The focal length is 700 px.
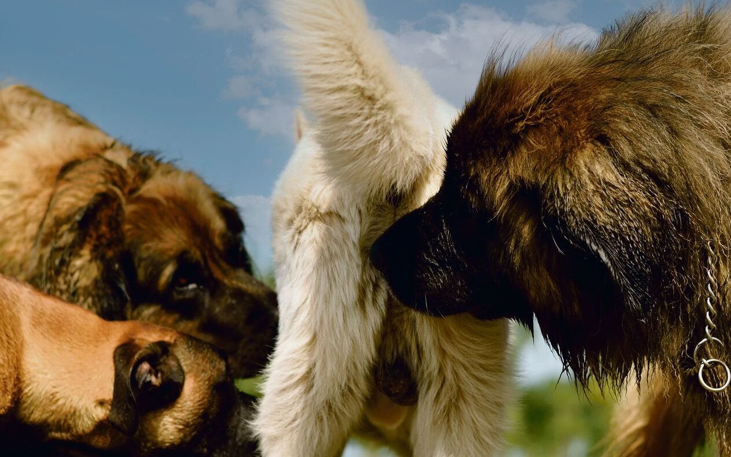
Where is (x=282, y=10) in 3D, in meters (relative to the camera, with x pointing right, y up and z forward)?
(-0.30, 0.78, 2.51)

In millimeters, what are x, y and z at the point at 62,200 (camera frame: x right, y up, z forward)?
(-1759, 165, 4070)

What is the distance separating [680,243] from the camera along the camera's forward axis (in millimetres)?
2277

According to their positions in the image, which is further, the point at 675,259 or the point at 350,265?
the point at 350,265

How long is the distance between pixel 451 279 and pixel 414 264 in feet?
0.50

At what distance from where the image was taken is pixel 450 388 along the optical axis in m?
2.92

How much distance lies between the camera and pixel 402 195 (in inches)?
113

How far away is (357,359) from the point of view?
9.53 ft

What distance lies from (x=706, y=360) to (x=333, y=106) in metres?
1.55

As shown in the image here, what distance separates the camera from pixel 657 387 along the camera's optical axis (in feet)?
12.3

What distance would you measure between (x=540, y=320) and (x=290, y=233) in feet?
3.64

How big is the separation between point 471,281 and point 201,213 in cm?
230

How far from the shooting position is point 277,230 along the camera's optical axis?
3.31 m

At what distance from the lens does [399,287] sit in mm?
2727

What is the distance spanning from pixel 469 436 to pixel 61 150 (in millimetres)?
3157

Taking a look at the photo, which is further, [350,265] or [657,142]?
[350,265]

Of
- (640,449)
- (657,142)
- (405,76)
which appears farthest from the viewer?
(640,449)

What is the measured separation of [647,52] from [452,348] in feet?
4.45

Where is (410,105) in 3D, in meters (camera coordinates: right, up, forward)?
(0.17, 0.46, 2.62)

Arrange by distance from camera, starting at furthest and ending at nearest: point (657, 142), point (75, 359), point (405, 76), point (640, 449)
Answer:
point (640, 449), point (75, 359), point (405, 76), point (657, 142)

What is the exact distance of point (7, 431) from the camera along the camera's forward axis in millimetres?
3270

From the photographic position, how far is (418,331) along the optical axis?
2.92m
